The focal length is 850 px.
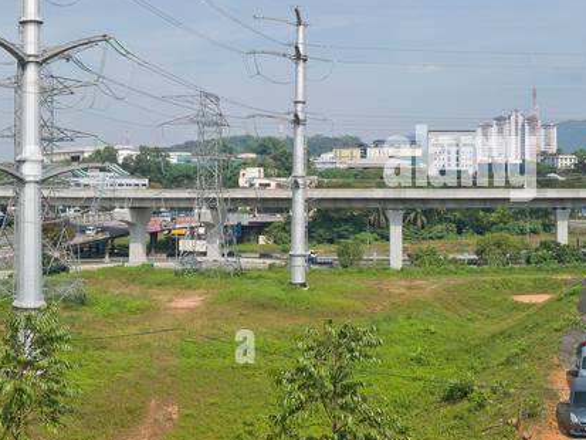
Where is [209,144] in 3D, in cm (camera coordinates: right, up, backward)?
(-417, 406, -4759)

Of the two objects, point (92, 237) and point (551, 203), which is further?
point (92, 237)

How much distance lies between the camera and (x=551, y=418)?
17.1 metres

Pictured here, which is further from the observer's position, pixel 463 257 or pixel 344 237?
pixel 344 237

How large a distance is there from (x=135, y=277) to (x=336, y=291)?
10.3 metres

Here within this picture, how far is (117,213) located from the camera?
195 feet

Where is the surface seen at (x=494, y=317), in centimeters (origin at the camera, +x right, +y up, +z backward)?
(851, -409, -3490)

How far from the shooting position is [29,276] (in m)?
16.6

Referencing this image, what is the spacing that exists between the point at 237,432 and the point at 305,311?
47.3 feet

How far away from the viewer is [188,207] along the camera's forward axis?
63.9 meters

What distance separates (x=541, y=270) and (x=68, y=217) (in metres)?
25.3

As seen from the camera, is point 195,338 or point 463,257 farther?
point 463,257

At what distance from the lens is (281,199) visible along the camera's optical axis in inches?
2142

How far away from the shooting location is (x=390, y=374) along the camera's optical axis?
73.8 feet

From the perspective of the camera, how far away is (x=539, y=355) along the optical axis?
23.0 m

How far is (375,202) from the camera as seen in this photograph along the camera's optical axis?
180 feet

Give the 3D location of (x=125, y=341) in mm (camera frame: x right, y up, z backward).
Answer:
(-4658, -3542, -26216)

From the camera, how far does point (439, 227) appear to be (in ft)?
244

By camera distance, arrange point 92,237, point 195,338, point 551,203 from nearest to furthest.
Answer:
1. point 195,338
2. point 551,203
3. point 92,237

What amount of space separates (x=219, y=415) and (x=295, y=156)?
20054 mm

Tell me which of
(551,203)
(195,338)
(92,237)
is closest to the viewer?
(195,338)

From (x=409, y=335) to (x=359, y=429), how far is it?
20.2m

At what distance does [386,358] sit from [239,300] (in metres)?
10.3
